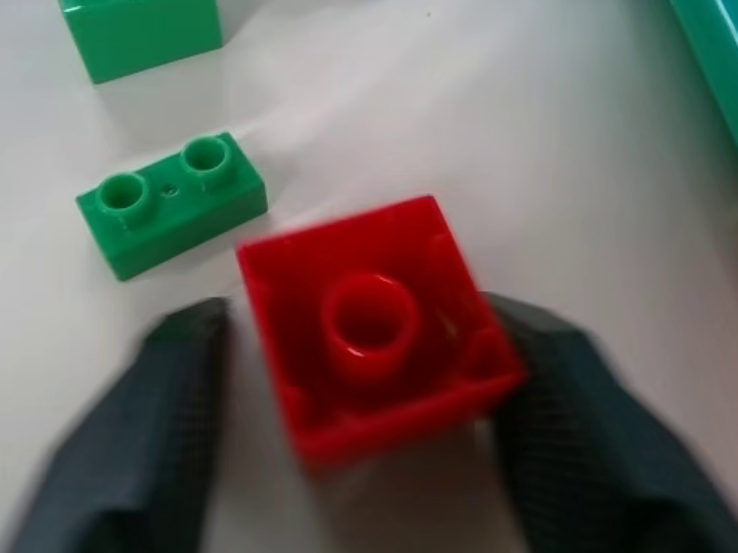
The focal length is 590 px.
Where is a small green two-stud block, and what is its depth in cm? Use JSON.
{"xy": [171, 202], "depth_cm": 10.6}
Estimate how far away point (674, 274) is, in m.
0.110
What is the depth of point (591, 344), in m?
0.075
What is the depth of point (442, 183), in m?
0.121
